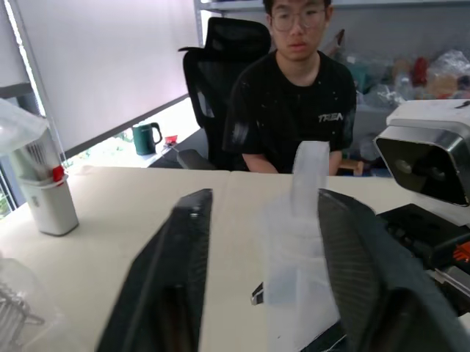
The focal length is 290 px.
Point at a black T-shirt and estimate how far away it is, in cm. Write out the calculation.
Location: (292, 110)
Opposite edges: (229, 104), (353, 117)
Apparent span = sqrt((353 - 229)^2 + (117 - 104)^2) = 125 px
Actual span ≈ 43.5 cm
Depth = focal length * actual span / apparent span = 290 * 43.5 / 125 = 100.9 cm
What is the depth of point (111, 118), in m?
1.173
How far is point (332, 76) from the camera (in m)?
0.923
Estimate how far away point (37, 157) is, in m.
0.433
